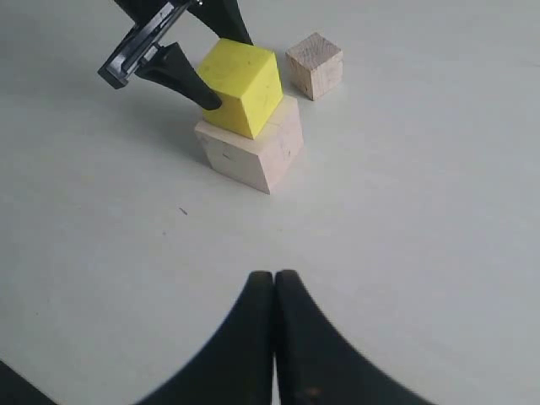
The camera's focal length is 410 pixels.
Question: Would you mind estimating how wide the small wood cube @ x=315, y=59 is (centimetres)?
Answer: Around 7.1 cm, I'd say.

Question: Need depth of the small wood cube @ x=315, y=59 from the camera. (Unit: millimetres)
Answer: Looks like 494 mm.

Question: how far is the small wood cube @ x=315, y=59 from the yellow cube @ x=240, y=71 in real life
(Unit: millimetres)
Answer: Around 150 mm, point to point.

